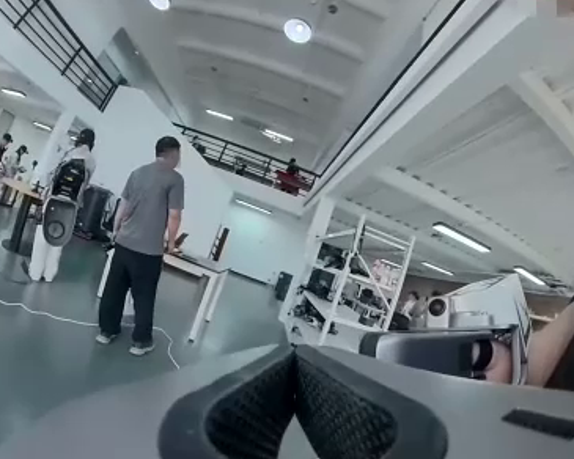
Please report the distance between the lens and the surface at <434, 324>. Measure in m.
about 0.18 m
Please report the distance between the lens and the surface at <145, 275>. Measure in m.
about 1.64 m
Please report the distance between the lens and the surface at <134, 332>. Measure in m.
about 1.64 m
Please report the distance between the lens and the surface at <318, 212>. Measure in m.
about 4.27 m
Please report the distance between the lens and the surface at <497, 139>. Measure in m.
about 1.64 m
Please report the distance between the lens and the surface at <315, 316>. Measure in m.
about 3.21 m
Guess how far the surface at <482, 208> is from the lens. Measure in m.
about 2.86 m
